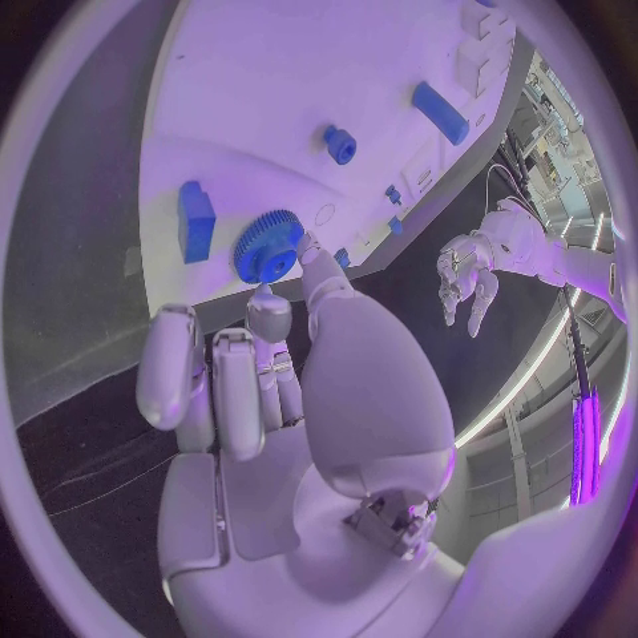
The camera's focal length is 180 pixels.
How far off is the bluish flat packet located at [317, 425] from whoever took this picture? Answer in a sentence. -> This photo doesn't show any bluish flat packet.
Do you see a blue block anywhere? -> yep
distance camera the spot at pixel [166, 238]
Answer in a sentence. -> The camera's distance to the spot at pixel [166, 238] comes out to 77 mm.
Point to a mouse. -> No mouse in view, so I can't say.
I want to know how far the spot at pixel [206, 274] is from the spot at pixel [378, 209]. Answer in a sentence. -> The segment joining the spot at pixel [206, 274] and the spot at pixel [378, 209] has a length of 215 mm.
